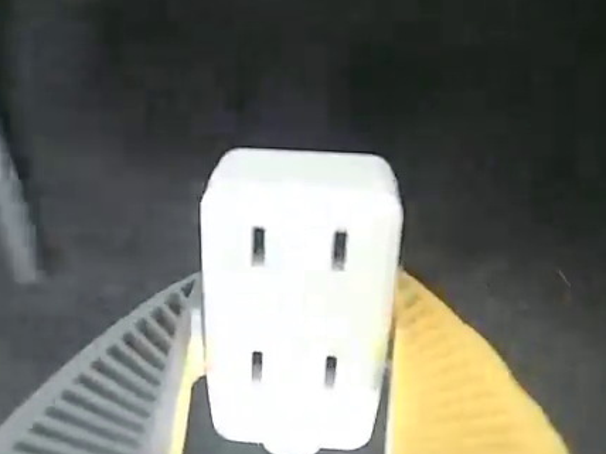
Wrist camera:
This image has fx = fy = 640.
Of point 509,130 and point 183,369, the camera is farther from point 509,130.
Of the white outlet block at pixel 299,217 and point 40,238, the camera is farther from point 40,238.
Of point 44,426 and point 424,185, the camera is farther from point 424,185.
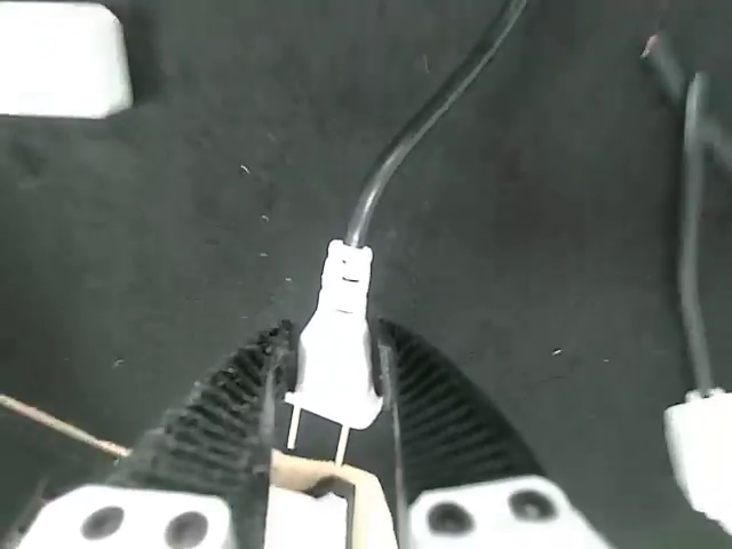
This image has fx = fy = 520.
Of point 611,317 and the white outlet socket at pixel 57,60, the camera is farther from point 611,317.
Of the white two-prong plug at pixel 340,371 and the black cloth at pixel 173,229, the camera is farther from the black cloth.
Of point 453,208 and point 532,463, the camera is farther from point 453,208.
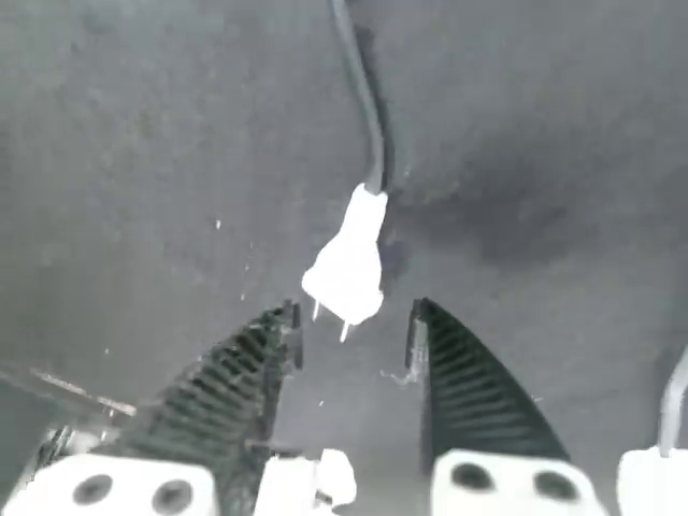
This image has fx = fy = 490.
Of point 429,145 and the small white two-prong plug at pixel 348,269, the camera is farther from the small white two-prong plug at pixel 348,269.
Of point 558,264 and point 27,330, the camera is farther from point 27,330.
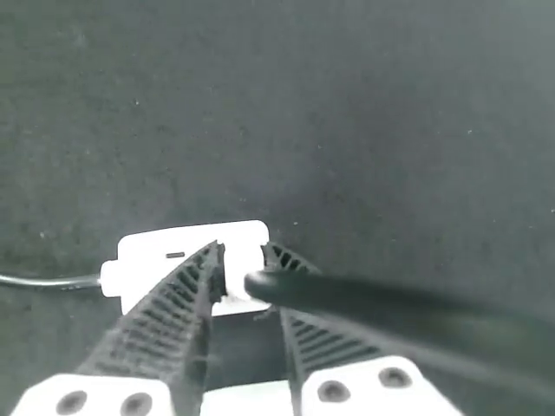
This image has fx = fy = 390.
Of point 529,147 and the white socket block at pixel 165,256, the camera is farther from point 529,147.
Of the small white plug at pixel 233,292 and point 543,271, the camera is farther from point 543,271.
